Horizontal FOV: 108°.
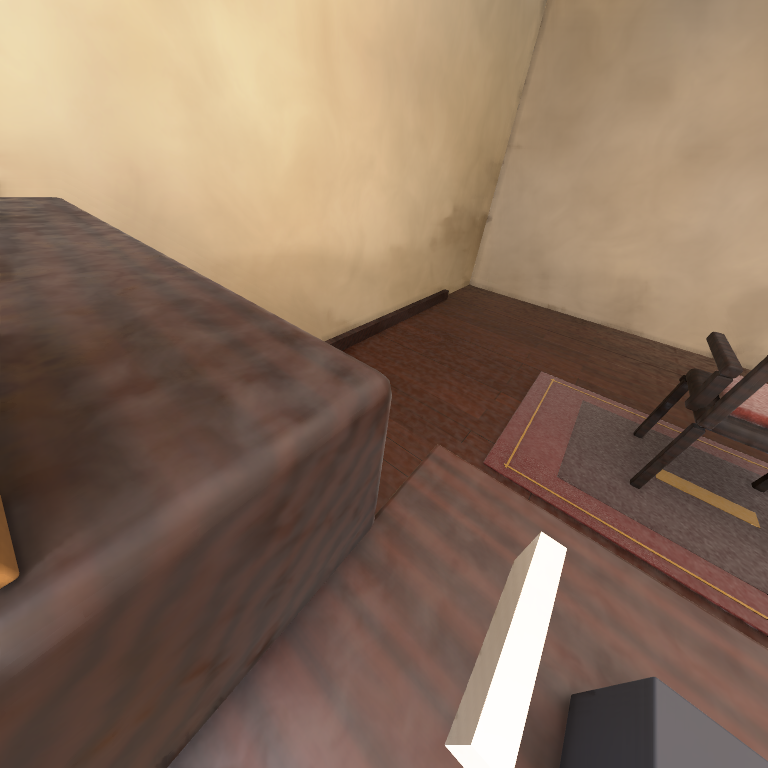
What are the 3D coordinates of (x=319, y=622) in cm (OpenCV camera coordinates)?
(-6.9, 25.4, 29.7)

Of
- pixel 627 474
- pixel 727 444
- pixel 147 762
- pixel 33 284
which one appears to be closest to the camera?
pixel 147 762

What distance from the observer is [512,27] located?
2.250 m

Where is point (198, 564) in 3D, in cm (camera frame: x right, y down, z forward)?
(-9.6, 9.4, 14.5)

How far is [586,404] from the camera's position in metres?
1.939

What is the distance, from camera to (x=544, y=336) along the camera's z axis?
2.815m

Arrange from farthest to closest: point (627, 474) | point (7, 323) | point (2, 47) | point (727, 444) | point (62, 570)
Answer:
point (727, 444) → point (627, 474) → point (2, 47) → point (7, 323) → point (62, 570)

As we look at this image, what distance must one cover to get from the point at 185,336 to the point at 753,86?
4004 mm

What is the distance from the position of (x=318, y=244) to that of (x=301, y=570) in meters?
1.832

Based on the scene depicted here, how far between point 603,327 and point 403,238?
8.275ft

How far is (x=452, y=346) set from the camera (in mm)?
2473

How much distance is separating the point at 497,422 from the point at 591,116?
3.095 meters

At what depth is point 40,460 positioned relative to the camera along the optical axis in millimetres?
146

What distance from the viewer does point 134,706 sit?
0.508 ft

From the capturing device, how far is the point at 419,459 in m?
1.464

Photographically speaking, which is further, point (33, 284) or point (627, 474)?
point (627, 474)

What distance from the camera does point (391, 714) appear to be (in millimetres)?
251

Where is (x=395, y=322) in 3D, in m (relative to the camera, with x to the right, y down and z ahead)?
(0.112, -0.597, 2.699)

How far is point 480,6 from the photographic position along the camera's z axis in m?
1.897

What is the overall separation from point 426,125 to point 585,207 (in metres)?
1.979

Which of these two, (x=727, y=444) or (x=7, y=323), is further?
(x=727, y=444)

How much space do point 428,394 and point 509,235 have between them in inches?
106.31

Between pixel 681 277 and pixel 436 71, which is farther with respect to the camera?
pixel 681 277
